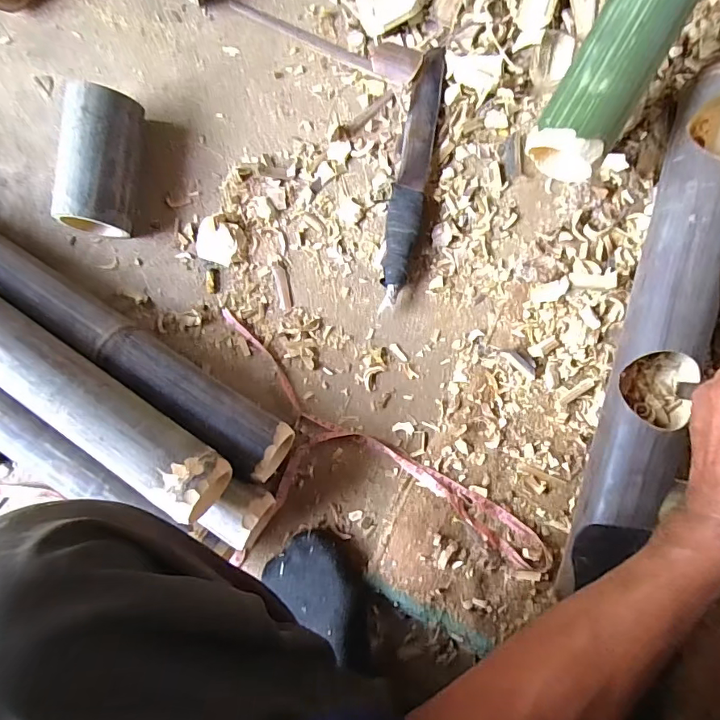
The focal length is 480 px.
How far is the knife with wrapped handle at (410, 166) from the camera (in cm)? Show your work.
Edges: (430, 50), (390, 308)
Physical size ~ 28.1 cm
Size in the image = sqrt((430 - 390)**2 + (308 - 50)**2) = 261 px
Depth = focal length * physical size / size in the image = 480 * 28.1 / 261 = 51.7 cm
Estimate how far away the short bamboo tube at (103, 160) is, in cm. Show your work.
Edges: (106, 87), (90, 233)
Physical size ~ 16.6 cm
Size in the image = sqrt((106 - 90)**2 + (233 - 87)**2) = 147 px
Depth = focal length * physical size / size in the image = 480 * 16.6 / 147 = 54.2 cm
